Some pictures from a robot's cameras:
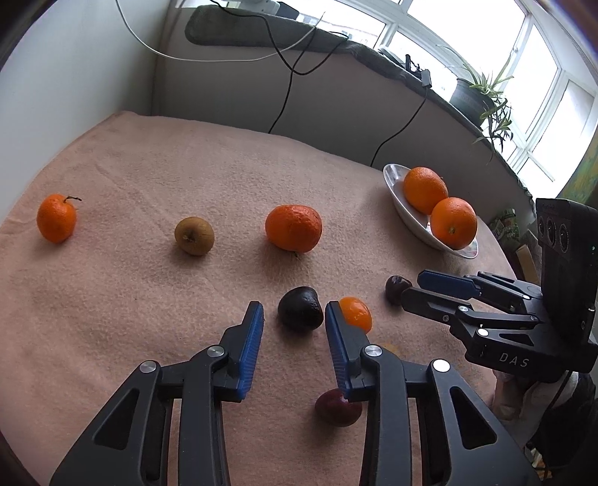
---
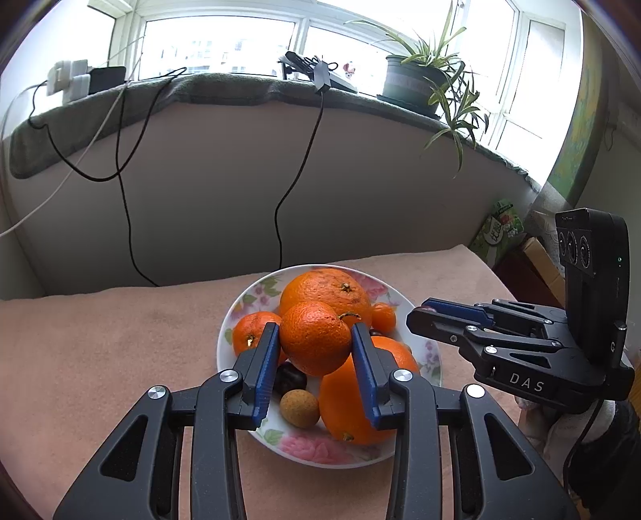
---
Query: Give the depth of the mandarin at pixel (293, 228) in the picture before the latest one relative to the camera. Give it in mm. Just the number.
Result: 154
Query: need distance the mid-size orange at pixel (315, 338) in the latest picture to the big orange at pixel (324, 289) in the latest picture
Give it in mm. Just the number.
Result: 73
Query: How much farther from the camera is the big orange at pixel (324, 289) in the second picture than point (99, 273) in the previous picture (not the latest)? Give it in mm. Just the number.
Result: 67
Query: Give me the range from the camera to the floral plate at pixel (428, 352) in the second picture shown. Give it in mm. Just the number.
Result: 188
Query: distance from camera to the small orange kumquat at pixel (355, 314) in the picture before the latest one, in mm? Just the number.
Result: 133
